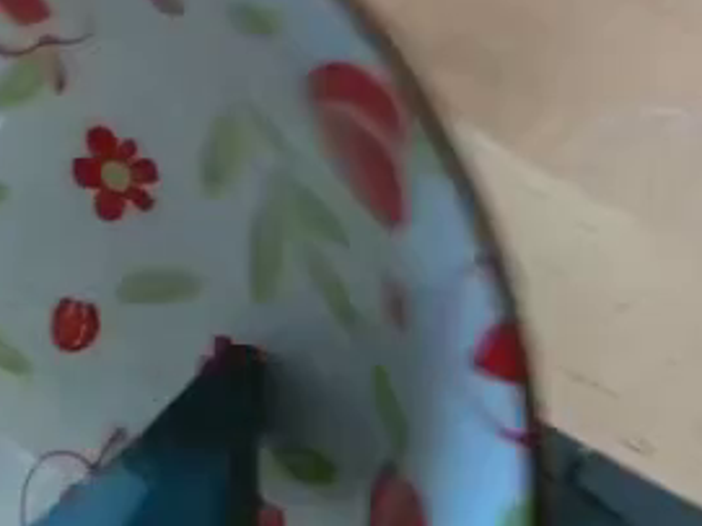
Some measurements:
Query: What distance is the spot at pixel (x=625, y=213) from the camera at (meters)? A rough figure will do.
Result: 0.12m or so.
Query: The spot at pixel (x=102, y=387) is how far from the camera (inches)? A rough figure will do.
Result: About 5in from the camera.
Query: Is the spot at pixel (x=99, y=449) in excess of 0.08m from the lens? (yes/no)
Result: yes
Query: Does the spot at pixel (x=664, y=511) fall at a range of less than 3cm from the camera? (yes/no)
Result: no
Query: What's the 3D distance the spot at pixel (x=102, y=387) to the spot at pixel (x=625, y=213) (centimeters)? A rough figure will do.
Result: ~8cm
